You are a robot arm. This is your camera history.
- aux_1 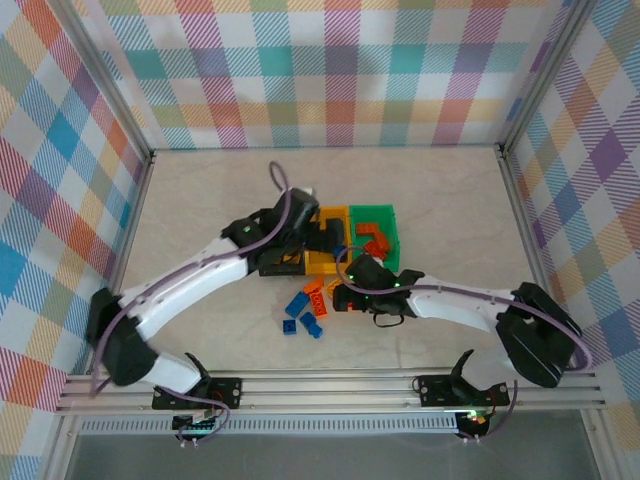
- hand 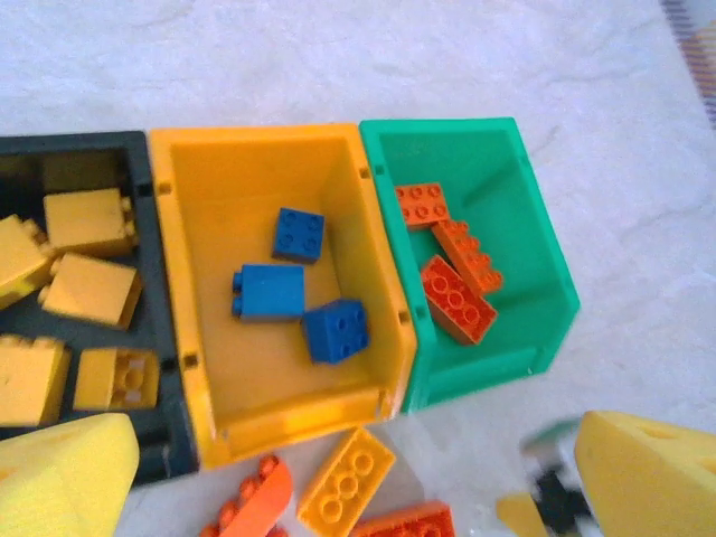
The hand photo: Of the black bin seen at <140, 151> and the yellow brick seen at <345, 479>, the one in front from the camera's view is the black bin.
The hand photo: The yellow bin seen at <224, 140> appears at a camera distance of 240 mm.
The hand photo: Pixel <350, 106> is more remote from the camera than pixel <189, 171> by 109 mm.
